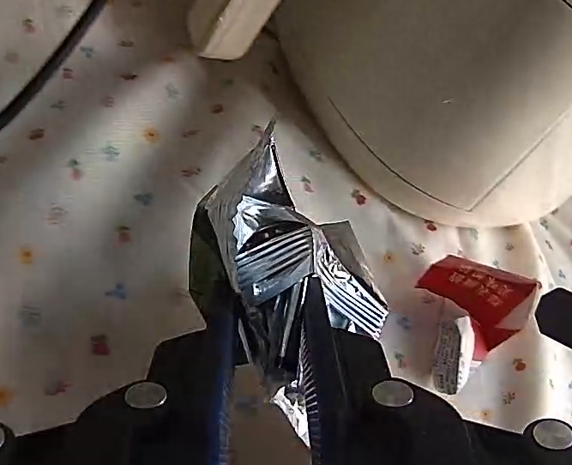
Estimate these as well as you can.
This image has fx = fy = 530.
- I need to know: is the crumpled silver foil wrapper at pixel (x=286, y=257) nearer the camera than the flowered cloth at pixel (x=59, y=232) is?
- Yes.
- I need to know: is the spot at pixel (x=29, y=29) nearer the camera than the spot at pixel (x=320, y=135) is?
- Yes.
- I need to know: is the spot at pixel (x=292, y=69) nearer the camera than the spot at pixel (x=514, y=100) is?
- No.
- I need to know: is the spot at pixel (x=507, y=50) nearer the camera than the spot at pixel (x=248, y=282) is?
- No.
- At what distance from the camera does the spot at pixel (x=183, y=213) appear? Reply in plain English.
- The spot at pixel (x=183, y=213) lies at roughly 20.0cm from the camera.
